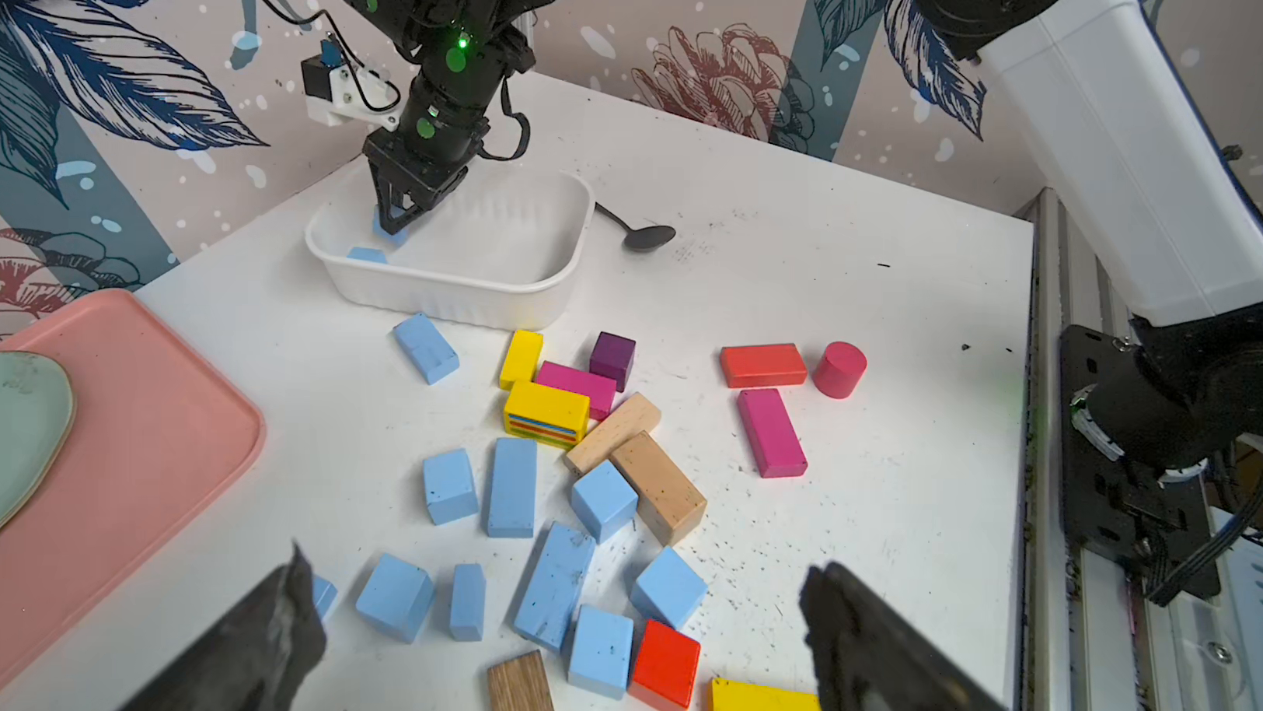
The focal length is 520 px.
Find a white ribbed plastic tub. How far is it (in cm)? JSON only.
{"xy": [462, 281], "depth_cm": 41.4}
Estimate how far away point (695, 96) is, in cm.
76.0
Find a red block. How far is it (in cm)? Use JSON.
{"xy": [664, 673], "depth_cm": 26.5}
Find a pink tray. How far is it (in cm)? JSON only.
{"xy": [167, 429], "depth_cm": 39.5}
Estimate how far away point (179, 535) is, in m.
0.343
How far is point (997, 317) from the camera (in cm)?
46.2
